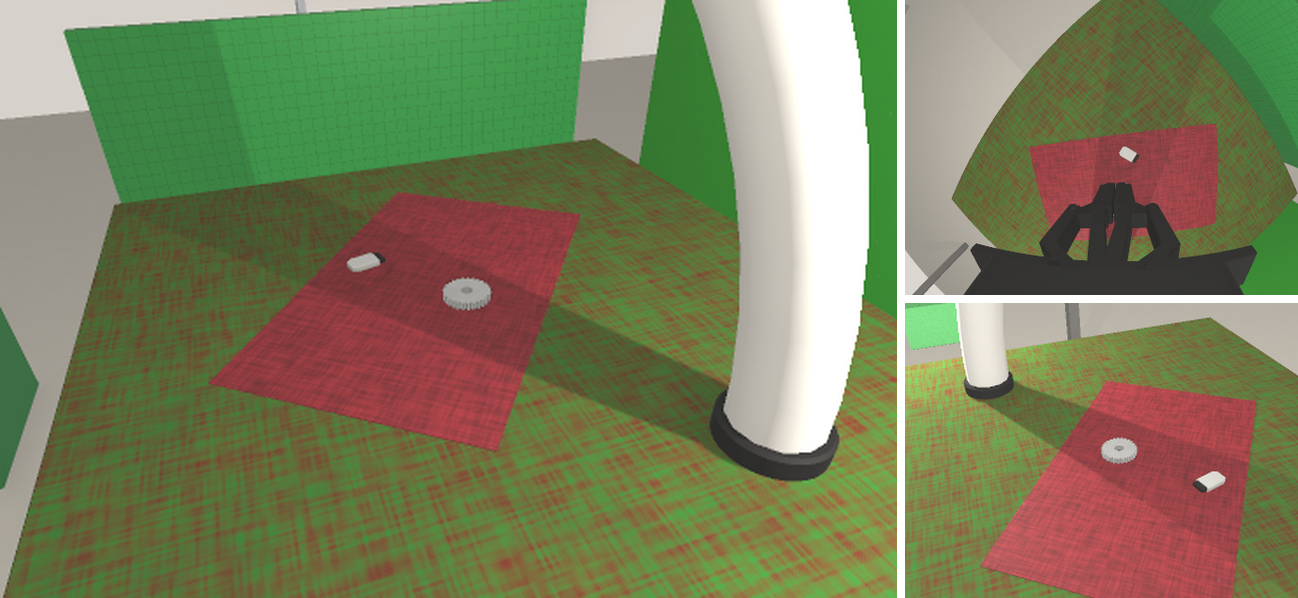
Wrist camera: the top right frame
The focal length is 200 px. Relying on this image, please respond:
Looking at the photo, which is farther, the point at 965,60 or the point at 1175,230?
the point at 965,60

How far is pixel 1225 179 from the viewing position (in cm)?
42.5

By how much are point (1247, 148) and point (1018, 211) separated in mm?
636

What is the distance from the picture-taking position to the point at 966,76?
137.6cm

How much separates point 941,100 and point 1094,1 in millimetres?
1616

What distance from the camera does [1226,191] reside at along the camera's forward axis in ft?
1.412

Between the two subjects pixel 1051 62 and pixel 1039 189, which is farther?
pixel 1039 189

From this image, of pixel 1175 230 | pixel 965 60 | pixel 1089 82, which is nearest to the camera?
pixel 1089 82

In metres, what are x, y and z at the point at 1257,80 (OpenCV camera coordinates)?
(0.426, -0.192, 0.409)

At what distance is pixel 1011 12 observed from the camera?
123.2 cm

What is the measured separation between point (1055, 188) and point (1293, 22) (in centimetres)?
62.5

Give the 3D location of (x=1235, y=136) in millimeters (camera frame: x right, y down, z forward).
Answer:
(322, -28, 403)

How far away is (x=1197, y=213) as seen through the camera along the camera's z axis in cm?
45.1

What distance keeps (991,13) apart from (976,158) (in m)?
1.491

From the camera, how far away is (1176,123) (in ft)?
1.370

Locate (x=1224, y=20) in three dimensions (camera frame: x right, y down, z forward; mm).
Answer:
(285, -313, 345)

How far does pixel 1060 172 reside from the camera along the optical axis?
472 mm

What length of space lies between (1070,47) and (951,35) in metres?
1.865

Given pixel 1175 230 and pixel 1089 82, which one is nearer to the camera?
pixel 1089 82

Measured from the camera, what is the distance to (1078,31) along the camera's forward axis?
0.405 metres

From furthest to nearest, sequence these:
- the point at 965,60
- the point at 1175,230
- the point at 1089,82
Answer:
the point at 965,60
the point at 1175,230
the point at 1089,82

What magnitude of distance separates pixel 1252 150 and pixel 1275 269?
41.9 cm

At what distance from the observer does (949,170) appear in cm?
157.8
